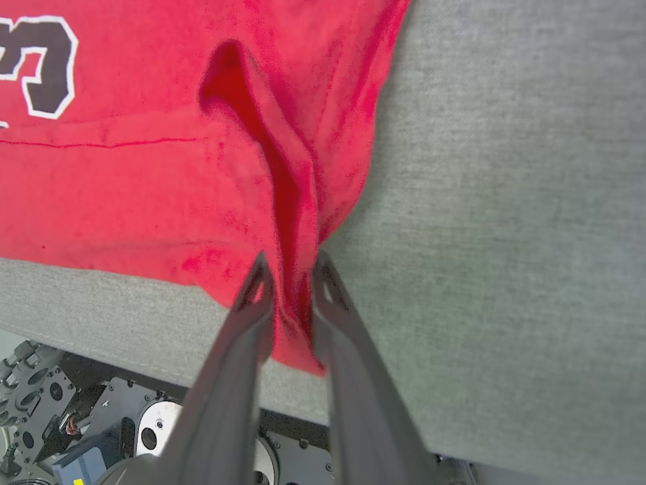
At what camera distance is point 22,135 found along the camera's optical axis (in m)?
0.134

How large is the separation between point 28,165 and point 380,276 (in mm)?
152

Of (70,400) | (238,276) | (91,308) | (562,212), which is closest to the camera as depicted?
(562,212)

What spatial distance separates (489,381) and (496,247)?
4.4 centimetres

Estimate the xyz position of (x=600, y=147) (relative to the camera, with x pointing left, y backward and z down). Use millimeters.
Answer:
(-76, -99, -26)

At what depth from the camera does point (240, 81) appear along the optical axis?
0.106m

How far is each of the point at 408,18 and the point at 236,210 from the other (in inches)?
3.12

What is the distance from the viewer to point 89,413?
1.288ft

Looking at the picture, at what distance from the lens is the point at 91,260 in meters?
0.142

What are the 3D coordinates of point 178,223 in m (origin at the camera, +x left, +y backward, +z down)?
(0.053, -0.120, -0.007)

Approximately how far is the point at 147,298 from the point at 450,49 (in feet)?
0.494

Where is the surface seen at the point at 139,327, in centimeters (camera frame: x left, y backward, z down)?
(8.7, -15.3, 4.0)

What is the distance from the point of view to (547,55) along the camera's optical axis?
98 mm

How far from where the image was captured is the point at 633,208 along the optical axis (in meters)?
0.099

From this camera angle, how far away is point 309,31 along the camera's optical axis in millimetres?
103

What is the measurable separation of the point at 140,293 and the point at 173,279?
0.083 feet

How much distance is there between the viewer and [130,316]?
6.03 inches

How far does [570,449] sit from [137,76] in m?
0.197

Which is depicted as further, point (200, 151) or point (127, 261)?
point (127, 261)

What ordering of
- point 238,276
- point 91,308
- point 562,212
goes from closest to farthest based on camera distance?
point 562,212, point 238,276, point 91,308

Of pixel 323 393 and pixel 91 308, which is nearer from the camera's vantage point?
pixel 323 393

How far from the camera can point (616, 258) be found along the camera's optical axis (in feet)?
0.336
